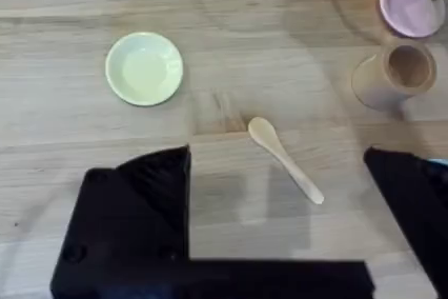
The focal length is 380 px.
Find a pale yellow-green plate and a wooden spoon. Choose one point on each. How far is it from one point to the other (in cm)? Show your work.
Pale yellow-green plate: pixel (143, 68), depth ≈ 40.4 cm
Wooden spoon: pixel (284, 158), depth ≈ 40.1 cm
Offset in the image plane ≈ 17.5 cm
Depth offset = 40.4 - 40.1 = 0.3 cm
Straight-line distance = sqrt(offset in the image plane^2 + depth offset^2) = sqrt(17.5^2 + 0.3^2) = 17.5 cm
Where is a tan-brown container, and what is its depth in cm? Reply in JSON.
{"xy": [395, 75], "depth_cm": 40.8}
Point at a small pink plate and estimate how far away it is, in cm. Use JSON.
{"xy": [407, 5], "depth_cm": 44.9}
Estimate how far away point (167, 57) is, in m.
0.406
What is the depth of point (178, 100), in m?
0.406
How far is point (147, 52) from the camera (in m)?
0.408
